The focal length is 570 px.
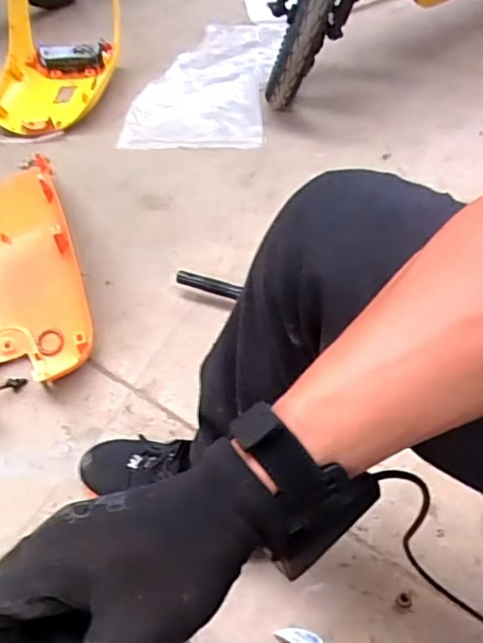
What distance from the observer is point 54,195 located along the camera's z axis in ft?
3.289

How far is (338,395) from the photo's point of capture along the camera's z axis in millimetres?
255

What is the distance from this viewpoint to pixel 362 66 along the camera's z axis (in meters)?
1.540

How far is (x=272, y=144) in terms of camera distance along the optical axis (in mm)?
1340

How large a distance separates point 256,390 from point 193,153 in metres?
1.023

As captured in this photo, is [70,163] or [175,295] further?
[70,163]

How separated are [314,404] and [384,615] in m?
0.487

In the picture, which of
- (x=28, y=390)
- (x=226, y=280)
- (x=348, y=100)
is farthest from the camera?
(x=348, y=100)

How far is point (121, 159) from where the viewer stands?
1380mm

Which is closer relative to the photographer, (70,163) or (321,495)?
(321,495)

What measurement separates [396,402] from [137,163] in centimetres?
124.0

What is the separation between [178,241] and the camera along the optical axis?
3.575ft

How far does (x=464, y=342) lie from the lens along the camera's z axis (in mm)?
253

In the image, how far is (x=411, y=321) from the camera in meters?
0.261

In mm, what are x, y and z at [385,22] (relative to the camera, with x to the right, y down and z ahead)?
(438, -908, 1789)

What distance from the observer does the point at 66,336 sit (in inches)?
35.98

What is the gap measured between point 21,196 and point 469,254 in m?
0.985

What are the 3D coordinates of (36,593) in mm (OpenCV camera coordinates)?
(-88, 116, 235)

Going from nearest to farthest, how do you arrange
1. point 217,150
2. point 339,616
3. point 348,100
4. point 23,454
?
point 339,616 → point 23,454 → point 217,150 → point 348,100

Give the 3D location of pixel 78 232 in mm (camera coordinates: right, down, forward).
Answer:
(-319, -173, 1105)

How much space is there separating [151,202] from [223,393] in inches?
31.76

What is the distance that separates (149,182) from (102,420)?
2.350 feet

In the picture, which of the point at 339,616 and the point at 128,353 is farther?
the point at 128,353
